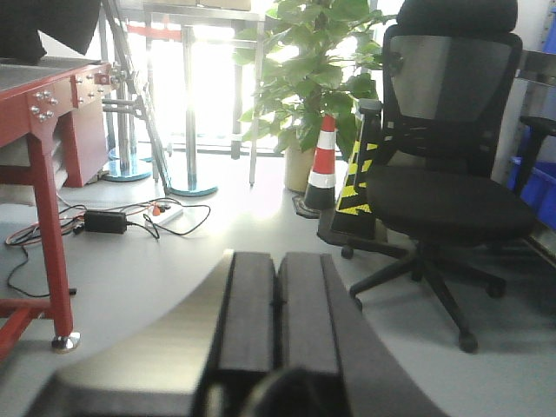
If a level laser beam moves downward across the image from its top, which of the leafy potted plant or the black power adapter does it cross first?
the leafy potted plant
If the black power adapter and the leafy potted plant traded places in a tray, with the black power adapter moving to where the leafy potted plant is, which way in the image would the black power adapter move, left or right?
right
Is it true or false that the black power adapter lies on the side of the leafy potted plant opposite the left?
false
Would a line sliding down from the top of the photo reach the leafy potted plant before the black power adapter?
yes
